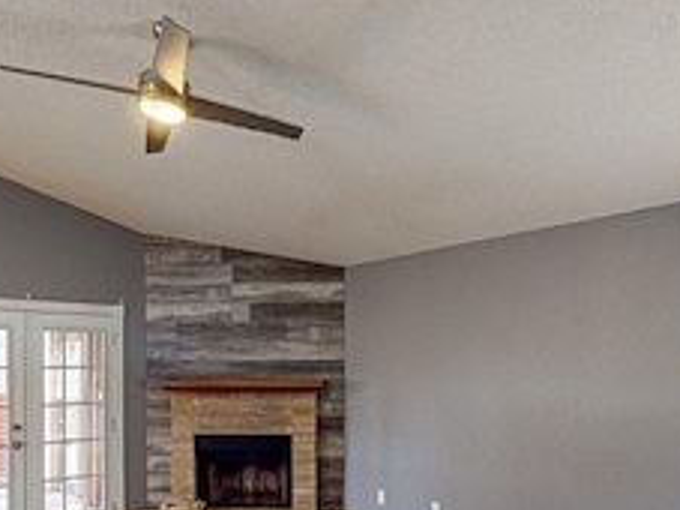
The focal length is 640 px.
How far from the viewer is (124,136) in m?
3.90

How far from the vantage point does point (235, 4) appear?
2.47m

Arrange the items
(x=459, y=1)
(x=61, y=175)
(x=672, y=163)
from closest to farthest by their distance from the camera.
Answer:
(x=459, y=1) < (x=672, y=163) < (x=61, y=175)

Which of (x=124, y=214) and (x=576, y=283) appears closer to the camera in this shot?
(x=576, y=283)

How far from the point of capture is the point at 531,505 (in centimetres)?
408

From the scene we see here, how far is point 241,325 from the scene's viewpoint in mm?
5797

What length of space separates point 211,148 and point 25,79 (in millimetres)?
989

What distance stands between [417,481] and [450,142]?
9.41ft

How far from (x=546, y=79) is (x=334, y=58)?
2.74 ft

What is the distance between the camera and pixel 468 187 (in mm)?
3809

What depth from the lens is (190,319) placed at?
5.81 m

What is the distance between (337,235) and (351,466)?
6.93ft

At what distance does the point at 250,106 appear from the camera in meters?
3.22

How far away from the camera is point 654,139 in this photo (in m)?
2.98

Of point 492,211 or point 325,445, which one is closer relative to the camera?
point 492,211

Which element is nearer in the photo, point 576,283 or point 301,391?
point 576,283

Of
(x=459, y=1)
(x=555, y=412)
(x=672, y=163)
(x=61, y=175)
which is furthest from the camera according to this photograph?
(x=61, y=175)

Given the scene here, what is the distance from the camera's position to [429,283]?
5084 mm

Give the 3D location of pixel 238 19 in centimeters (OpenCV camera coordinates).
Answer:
(-38, -83, 256)

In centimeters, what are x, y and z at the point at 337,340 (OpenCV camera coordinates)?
(-3, 84, 581)

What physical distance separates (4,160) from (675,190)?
4375 millimetres

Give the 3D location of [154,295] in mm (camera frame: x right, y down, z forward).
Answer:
(-1697, 429, 5824)

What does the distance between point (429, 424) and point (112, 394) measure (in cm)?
280
